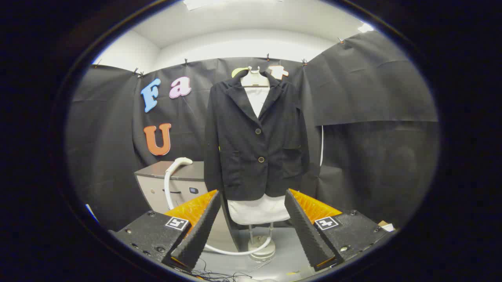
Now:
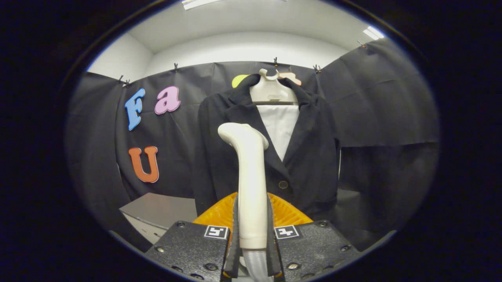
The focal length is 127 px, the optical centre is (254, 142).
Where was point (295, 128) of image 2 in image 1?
[265, 99]
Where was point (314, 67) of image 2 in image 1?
[302, 61]
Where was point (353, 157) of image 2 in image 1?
[333, 135]
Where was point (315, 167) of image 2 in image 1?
[279, 122]
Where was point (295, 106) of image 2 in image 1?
[268, 88]
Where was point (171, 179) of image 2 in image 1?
[181, 149]
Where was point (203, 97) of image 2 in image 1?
[210, 84]
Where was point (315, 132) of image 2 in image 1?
[279, 102]
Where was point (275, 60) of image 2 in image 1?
[267, 56]
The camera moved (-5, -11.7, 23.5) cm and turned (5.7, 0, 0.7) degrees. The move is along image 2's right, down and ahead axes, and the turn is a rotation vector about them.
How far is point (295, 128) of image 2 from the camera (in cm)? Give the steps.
Same point in image 1: (265, 99)
Lens distortion: too large to triangulate
Depth ≈ 28.6 cm
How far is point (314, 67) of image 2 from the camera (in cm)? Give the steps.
Same point in image 1: (302, 61)
Lens distortion: too large to triangulate
Depth ≈ 88.9 cm
